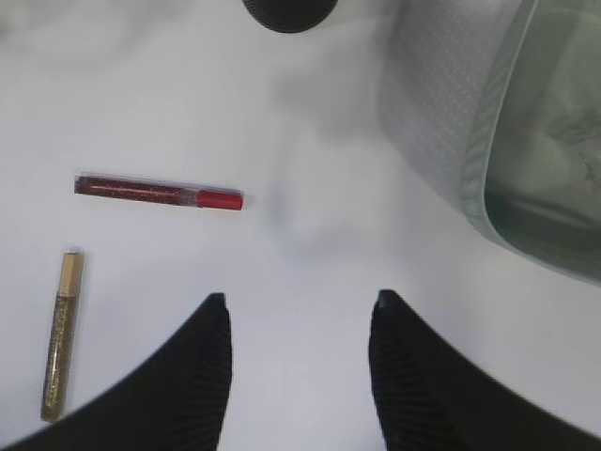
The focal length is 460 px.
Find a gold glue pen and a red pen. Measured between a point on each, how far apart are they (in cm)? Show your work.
Gold glue pen: pixel (66, 305), depth ≈ 35.4 cm
Red pen: pixel (145, 192), depth ≈ 35.1 cm
Gap in the image plane ≈ 10.6 cm
Depth gap = 35.4 − 35.1 = 0.3 cm
Distance = √(gap in the image plane² + depth gap²) = √(10.6² + 0.3²) = 10.6 cm
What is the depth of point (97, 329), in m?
0.36
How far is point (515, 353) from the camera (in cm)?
34.0
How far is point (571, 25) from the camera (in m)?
0.34
